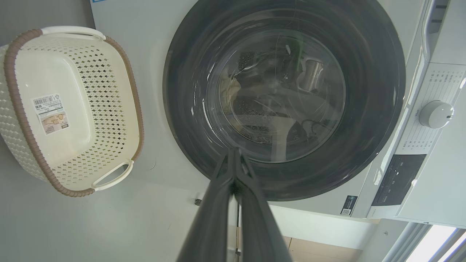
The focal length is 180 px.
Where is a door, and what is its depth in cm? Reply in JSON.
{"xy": [364, 127], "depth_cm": 35.8}
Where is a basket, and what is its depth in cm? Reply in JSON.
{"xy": [102, 91], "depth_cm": 44.6}
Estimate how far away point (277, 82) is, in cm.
40.2
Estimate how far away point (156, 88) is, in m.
0.457
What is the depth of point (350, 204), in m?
0.436
